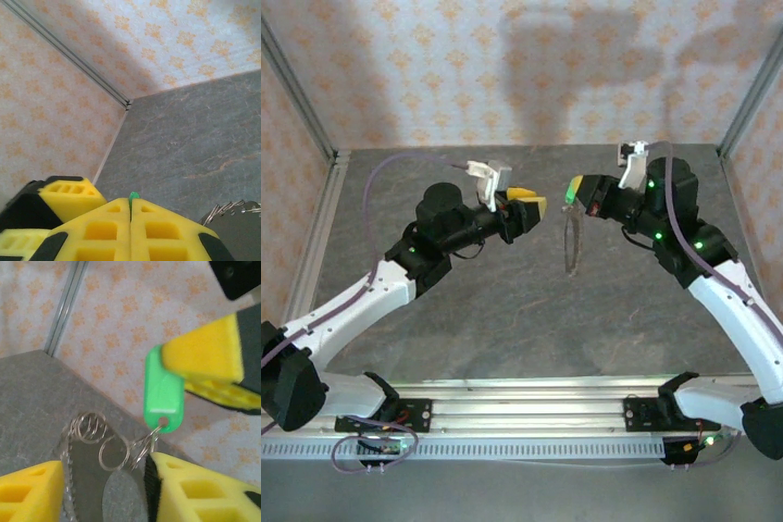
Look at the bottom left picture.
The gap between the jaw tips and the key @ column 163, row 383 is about 5.8cm.
